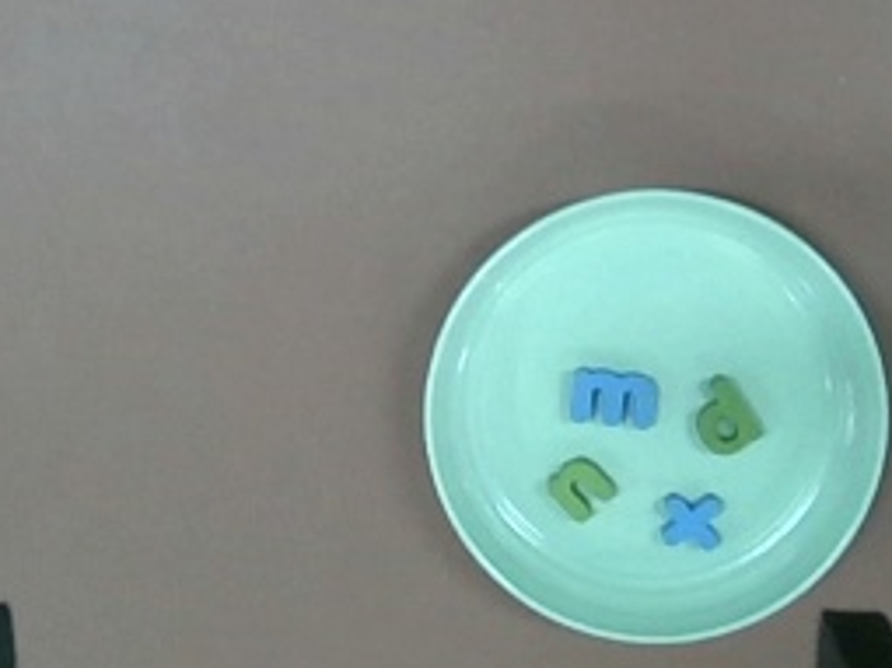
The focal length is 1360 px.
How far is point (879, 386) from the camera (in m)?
0.579
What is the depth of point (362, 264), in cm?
61.6
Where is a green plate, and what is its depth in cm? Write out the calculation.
Pixel: (655, 372)
Edge pixels: (496, 577), (818, 255)
Size in the image = √((818 - 496)² + (577 - 255)²) = 455 px
Actual size ≈ 20.0 cm
Distance from the camera = focal length · actual size / size in the image = 1360 · 20.0 / 455 = 59.8 cm
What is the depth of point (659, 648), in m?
0.622
